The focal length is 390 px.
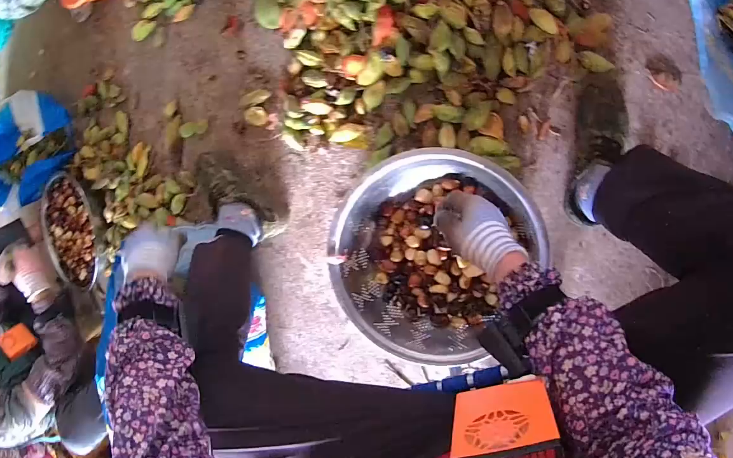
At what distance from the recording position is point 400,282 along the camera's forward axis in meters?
0.702

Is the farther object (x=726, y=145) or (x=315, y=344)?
(x=315, y=344)

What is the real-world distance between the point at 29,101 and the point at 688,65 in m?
1.639

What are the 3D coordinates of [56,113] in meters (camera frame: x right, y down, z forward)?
(-0.948, -0.340, 0.874)

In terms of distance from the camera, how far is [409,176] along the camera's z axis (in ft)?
2.194

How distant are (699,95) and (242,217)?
0.867m

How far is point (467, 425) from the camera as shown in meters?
0.296

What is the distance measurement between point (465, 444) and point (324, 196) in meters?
0.547

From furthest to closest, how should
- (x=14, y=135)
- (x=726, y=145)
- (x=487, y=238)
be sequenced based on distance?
1. (x=14, y=135)
2. (x=726, y=145)
3. (x=487, y=238)

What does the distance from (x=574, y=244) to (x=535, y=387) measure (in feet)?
1.275

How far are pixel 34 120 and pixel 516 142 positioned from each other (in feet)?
4.222

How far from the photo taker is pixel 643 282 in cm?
58.9

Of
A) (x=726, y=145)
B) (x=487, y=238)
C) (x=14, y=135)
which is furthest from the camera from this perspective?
(x=14, y=135)

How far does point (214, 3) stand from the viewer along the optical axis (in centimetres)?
71.8

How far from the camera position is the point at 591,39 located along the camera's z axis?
1.712 feet

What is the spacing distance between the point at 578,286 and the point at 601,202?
0.211 meters

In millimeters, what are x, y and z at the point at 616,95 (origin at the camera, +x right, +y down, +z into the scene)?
(405, -213, 511)

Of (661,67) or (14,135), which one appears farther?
(14,135)

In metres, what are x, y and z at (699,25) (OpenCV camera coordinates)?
(0.600, -0.360, 0.434)

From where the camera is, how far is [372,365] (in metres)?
0.793

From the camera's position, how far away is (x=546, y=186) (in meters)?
0.609

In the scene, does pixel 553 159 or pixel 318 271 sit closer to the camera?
pixel 553 159

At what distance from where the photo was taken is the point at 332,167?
719 mm
